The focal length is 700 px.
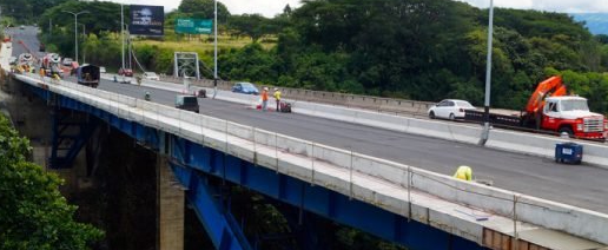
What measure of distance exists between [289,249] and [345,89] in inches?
2368

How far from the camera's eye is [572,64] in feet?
250

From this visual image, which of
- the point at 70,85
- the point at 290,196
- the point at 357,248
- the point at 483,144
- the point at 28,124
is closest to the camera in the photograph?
the point at 290,196

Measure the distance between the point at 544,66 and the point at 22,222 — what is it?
64906 millimetres

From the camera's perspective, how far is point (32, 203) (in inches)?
741

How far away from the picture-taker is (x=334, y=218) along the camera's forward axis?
15062 millimetres

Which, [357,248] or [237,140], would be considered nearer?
[237,140]

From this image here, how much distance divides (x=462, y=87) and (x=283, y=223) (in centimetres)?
4381

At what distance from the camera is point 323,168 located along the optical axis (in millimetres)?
15504

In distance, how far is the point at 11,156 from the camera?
18.9m

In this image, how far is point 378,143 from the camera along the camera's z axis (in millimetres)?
23046

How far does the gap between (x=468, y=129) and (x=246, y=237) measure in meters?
8.61

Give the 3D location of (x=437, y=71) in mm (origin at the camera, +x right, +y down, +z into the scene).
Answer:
(15071, -6040, 78233)

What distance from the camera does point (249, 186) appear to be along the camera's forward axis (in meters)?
18.9

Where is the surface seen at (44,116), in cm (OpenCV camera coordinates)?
(-2085, -70, 5765)

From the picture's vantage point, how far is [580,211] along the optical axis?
938cm

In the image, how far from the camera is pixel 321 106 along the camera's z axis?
36.1 m

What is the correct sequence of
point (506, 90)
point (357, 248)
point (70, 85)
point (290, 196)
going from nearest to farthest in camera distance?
point (290, 196) → point (357, 248) → point (70, 85) → point (506, 90)

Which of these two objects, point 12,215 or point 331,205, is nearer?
point 331,205

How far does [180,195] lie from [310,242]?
31.9ft

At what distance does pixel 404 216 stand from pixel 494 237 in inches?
94.1

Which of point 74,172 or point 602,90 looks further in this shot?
point 602,90

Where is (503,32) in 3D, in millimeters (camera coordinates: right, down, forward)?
(22048, -10216, 76326)
